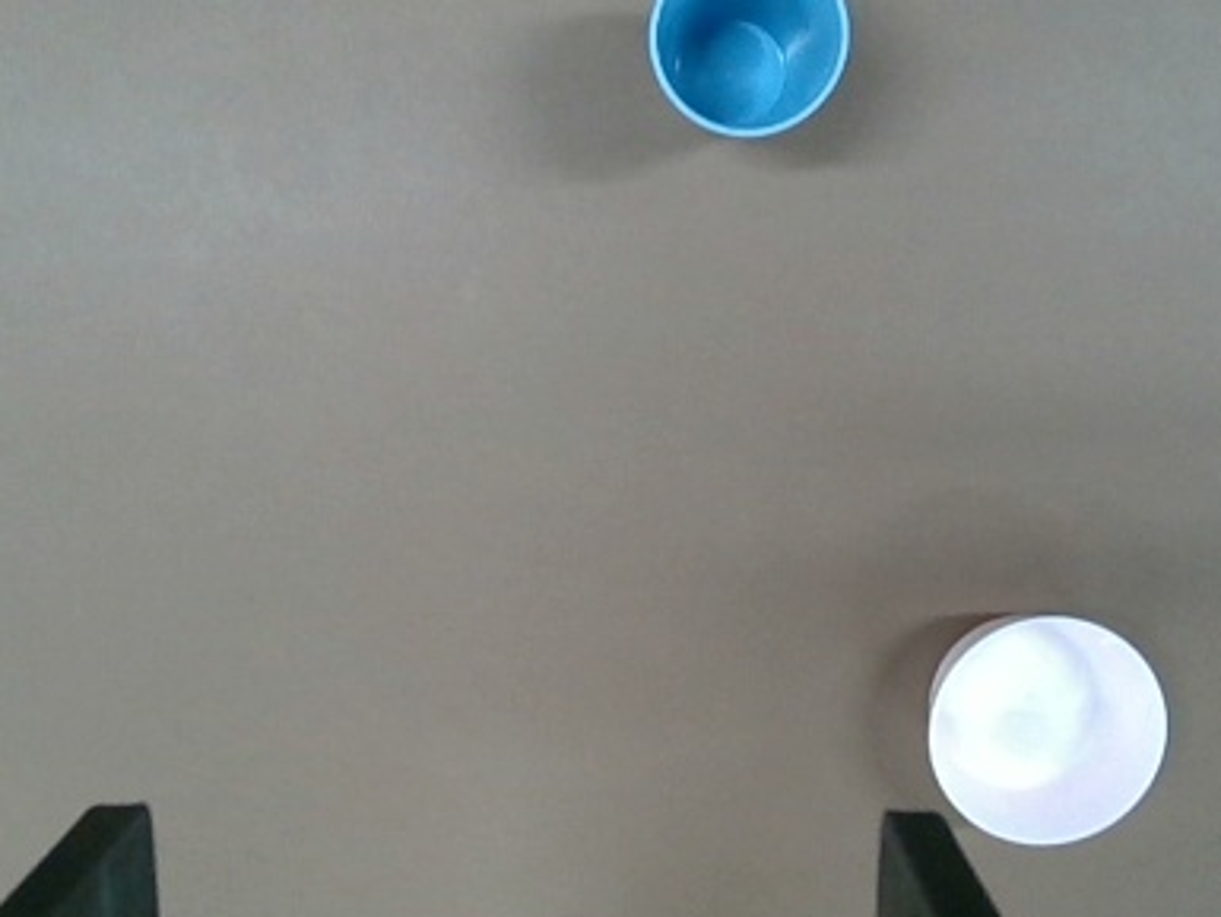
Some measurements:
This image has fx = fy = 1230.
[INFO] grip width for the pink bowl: 12 centimetres.
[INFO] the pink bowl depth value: 63 centimetres.
